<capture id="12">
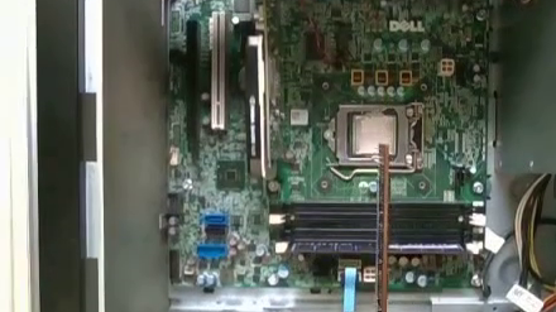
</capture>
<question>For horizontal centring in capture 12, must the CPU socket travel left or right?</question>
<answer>Left</answer>
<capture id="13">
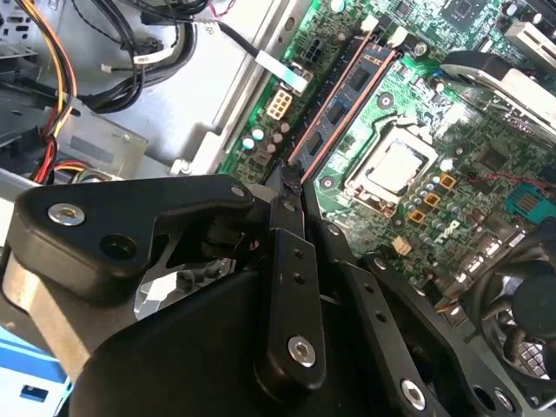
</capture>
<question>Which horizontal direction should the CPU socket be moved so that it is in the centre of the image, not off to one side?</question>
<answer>Left</answer>
